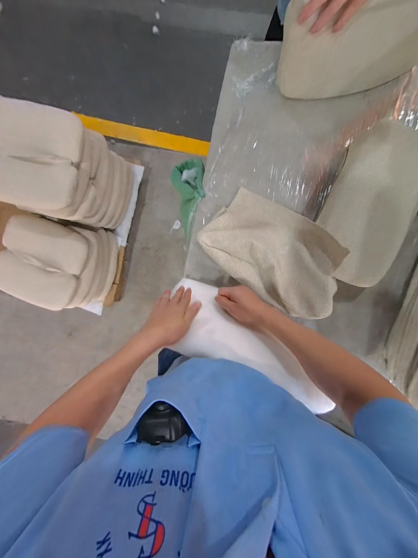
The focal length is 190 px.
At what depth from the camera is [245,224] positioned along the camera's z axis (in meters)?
0.56

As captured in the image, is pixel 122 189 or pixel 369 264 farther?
pixel 122 189

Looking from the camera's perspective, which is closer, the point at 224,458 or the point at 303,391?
the point at 224,458

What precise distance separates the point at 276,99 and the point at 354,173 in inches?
12.89

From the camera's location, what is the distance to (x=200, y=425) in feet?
0.66

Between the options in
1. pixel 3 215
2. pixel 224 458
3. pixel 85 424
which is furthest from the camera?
pixel 3 215

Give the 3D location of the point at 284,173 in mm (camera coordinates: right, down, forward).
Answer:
(234, -325, 577)

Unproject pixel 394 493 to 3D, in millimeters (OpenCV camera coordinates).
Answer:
(158, 182, 159)

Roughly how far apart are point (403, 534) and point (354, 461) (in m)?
0.05

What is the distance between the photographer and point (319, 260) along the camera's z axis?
0.51m

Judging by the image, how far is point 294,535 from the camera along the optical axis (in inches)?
5.38

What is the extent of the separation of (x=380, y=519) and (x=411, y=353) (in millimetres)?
522

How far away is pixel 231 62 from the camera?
0.59 metres

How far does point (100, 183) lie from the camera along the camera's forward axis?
100.9cm

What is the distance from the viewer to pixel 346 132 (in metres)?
0.57

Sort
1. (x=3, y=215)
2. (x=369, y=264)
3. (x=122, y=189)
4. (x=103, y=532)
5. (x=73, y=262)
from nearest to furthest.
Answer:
(x=103, y=532) < (x=369, y=264) < (x=73, y=262) < (x=122, y=189) < (x=3, y=215)

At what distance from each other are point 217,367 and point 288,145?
660mm

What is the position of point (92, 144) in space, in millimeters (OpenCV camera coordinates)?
(-566, -653, 910)

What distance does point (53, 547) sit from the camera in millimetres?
129

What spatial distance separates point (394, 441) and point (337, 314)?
391mm

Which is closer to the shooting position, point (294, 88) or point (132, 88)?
point (294, 88)

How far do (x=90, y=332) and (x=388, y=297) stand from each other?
1664 mm

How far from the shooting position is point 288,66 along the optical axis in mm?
480
